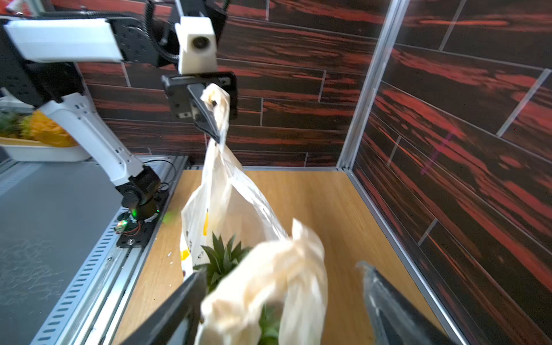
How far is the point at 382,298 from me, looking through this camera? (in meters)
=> Around 0.086 meters.
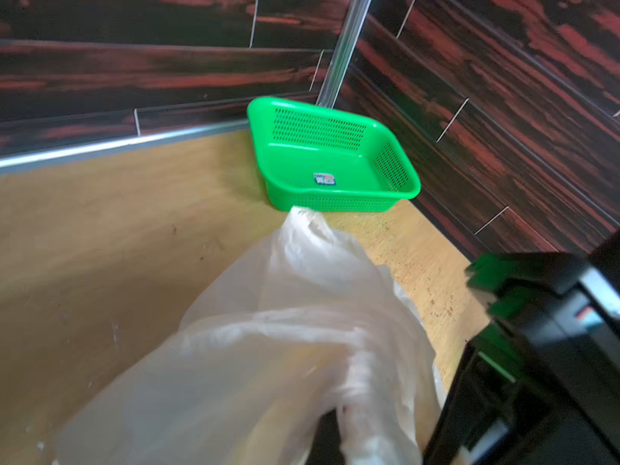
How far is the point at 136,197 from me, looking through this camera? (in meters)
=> Around 0.469 meters.
